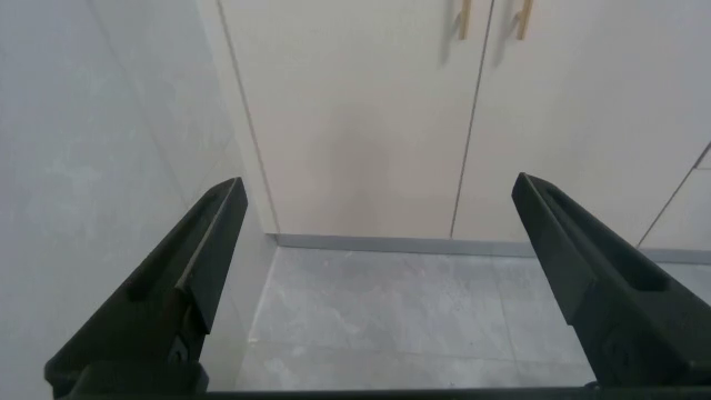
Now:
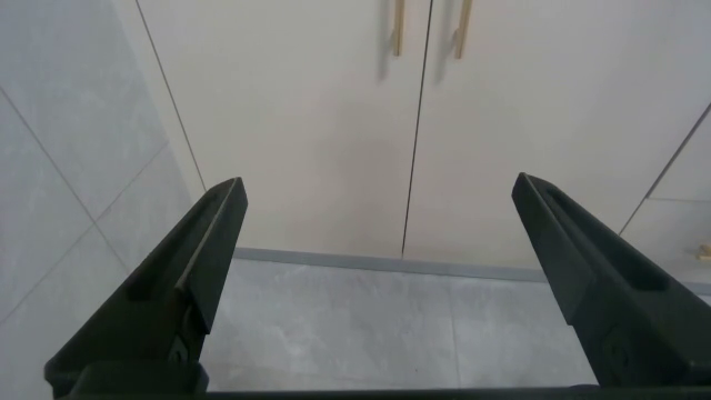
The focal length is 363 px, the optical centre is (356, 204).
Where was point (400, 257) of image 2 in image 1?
[448, 238]
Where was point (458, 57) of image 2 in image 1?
[519, 38]
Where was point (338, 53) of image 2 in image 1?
[404, 39]
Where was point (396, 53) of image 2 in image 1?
[461, 37]
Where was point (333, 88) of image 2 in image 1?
[398, 73]
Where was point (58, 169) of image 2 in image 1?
[159, 152]
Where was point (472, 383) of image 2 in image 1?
[526, 355]
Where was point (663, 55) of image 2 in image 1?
out of view
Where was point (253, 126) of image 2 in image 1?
[318, 112]
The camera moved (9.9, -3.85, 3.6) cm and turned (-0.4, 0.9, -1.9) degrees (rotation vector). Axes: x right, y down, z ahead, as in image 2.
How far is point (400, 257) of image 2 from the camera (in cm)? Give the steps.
Same point in image 1: (448, 238)
Lens distortion: small
Without the rotation = (448, 238) rotated by (0.4, -0.9, 1.9) degrees = (441, 238)
Disparity in x = 441 − 400 = 41 px
Pixels from centre = 441 − 356 = 85 px
Depth = (focal length × move right − pixels from centre × move ahead) ÷ disparity = (363 × 9.9 − 85 × 3.6) ÷ 41 = (3593.7 − 306) ÷ 41 = 3287.7 ÷ 41 = 80.2 cm
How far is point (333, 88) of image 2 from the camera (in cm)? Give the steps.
Same point in image 1: (398, 73)
Lens distortion: small
Without the rotation = (398, 73) rotated by (0.4, -0.9, 1.9) degrees = (397, 72)
Disparity in x = 397 − 333 = 64 px
Pixels from centre = 397 − 356 = 41 px
Depth = (focal length × move right − pixels from centre × move ahead) ÷ disparity = (363 × 9.9 − 41 × 3.6) ÷ 64 = (3593.7 − 147.6) ÷ 64 = 3446.1 ÷ 64 = 53.8 cm
